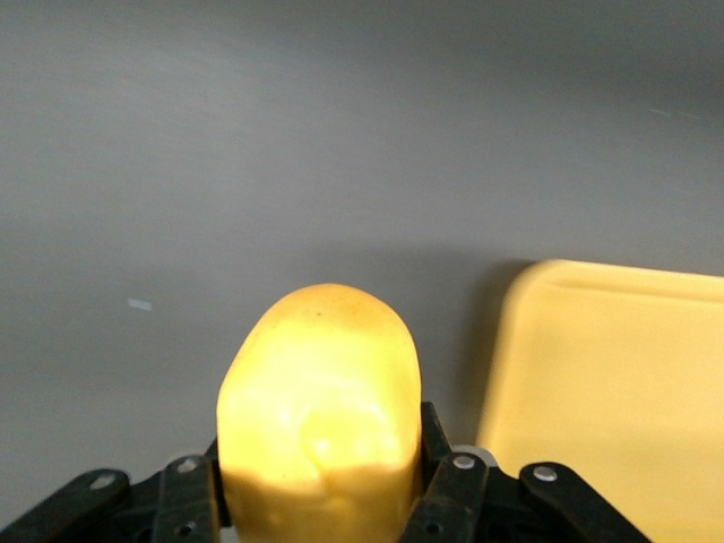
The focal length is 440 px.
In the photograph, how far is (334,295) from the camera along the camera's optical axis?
129 millimetres

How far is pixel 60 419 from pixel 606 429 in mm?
444

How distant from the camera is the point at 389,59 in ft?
0.976

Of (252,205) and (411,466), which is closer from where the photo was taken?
(411,466)

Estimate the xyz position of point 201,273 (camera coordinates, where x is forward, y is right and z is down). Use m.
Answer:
(0.323, -0.121, -0.002)

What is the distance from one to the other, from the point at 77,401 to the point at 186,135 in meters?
0.224

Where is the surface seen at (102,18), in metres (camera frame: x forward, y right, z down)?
(0.282, -0.171, -0.167)

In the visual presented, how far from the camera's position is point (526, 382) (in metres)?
0.348

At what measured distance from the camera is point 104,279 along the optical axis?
1.051 feet

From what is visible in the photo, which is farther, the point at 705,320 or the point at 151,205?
the point at 705,320

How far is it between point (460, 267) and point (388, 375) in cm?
23.0

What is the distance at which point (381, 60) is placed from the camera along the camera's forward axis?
297 mm

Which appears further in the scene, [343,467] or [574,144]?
[574,144]

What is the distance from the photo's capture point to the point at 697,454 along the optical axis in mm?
376

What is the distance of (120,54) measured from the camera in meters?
0.288

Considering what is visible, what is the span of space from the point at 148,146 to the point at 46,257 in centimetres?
11.2

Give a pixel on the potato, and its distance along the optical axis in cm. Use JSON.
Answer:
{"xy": [319, 407], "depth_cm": 10.8}

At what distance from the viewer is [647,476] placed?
378 mm
